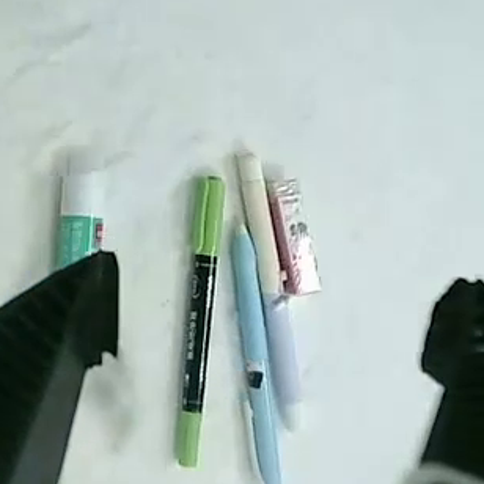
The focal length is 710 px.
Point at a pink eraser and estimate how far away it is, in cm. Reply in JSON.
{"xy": [289, 236], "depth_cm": 35.6}
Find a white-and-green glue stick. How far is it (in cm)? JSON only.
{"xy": [79, 219], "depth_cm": 32.2}
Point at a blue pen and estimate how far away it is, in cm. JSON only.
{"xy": [256, 381], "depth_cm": 34.7}
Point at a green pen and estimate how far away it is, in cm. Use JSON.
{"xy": [197, 316], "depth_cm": 33.5}
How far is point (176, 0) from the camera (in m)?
0.37
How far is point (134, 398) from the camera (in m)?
0.33
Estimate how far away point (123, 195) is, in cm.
34.0
